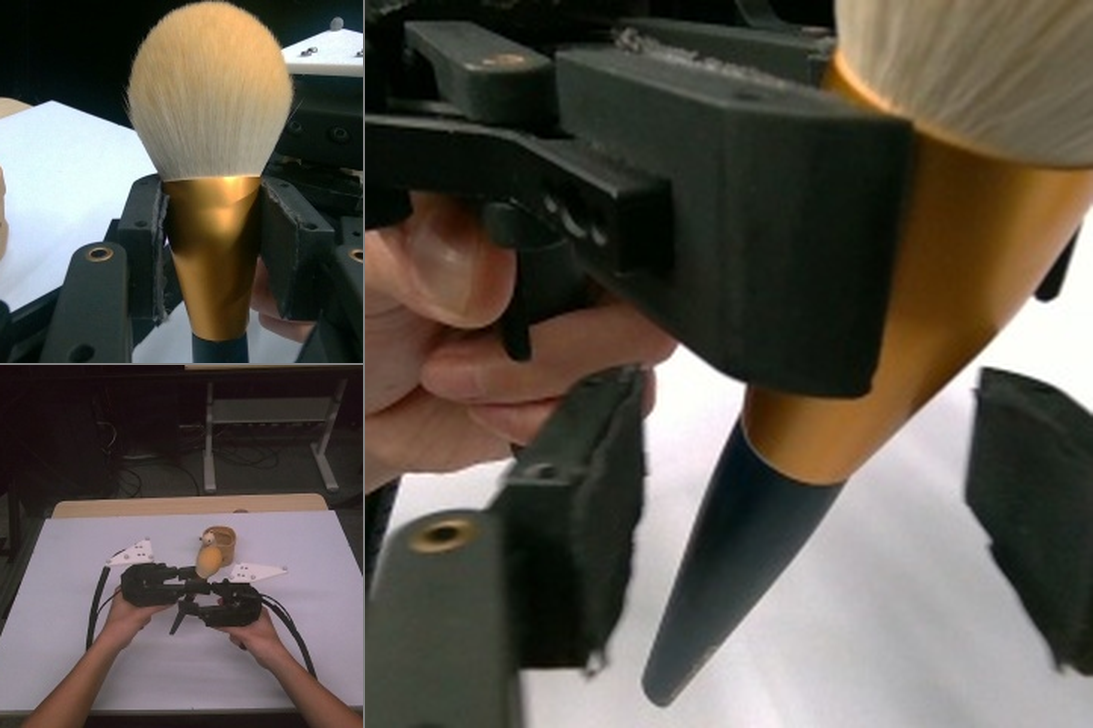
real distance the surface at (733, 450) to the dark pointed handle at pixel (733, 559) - 1.9 centimeters
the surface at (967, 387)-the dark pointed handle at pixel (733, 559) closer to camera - the dark pointed handle at pixel (733, 559)
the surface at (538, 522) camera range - 8.1 centimeters
